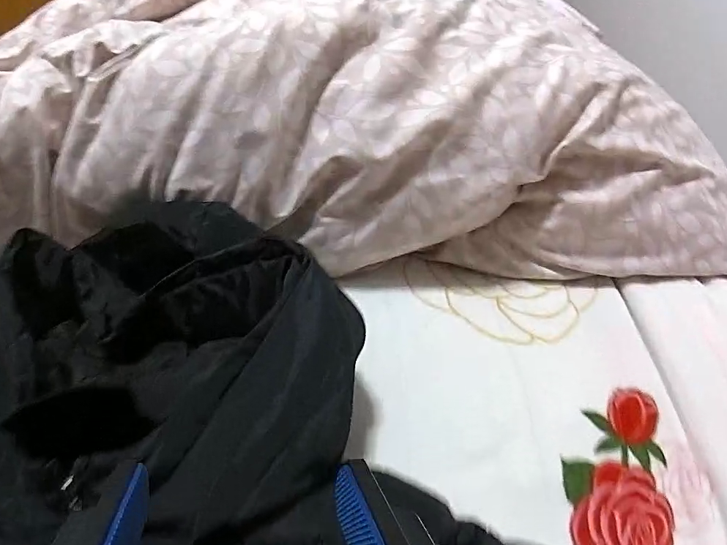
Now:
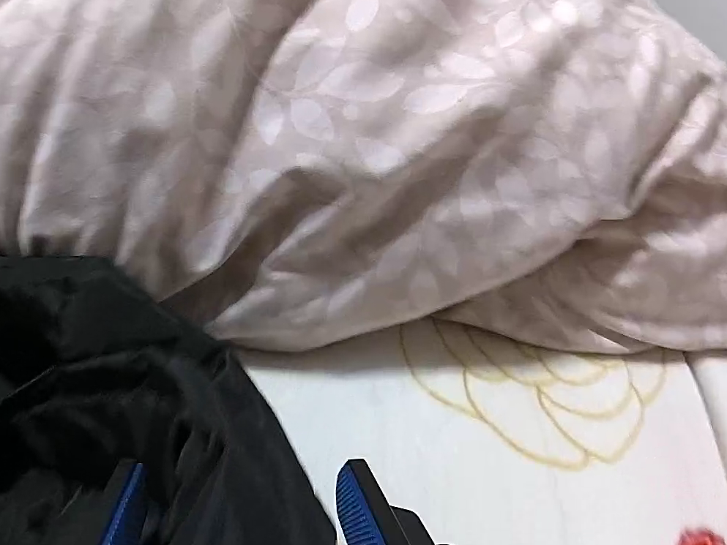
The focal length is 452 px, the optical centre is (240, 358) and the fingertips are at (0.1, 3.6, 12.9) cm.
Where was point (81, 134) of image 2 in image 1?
[216, 131]
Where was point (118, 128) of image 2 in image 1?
[238, 130]
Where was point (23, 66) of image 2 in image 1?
[177, 88]
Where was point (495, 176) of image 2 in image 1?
[448, 159]
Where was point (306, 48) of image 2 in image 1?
[341, 90]
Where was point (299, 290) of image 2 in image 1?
[337, 229]
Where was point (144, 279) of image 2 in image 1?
[248, 218]
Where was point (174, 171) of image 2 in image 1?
[269, 156]
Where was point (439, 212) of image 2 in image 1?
[417, 180]
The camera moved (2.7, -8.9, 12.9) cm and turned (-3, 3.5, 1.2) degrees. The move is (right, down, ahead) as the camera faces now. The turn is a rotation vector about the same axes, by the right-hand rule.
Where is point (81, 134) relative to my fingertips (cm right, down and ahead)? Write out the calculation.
In image 1: (216, 131)
Lens distortion: too large to triangulate
Estimated depth ≈ 16.5 cm
Right of the camera ≈ -6.7 cm
Down from the camera ≈ -9.5 cm
Offset = (right, down, depth) - fingertips = (-6.7, -9.5, 16.5) - (0.1, 3.6, 12.9) = (-6.8, -13.1, 3.6) cm
Would closing now pinch that exact spot? no
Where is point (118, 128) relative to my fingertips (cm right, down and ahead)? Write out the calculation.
In image 1: (238, 130)
Lens distortion: too large to triangulate
Estimated depth ≈ 16.4 cm
Right of the camera ≈ -5.0 cm
Down from the camera ≈ -9.5 cm
Offset = (right, down, depth) - fingertips = (-5.0, -9.5, 16.4) - (0.1, 3.6, 12.9) = (-5.1, -13.1, 3.5) cm
Would closing now pinch that exact spot? no
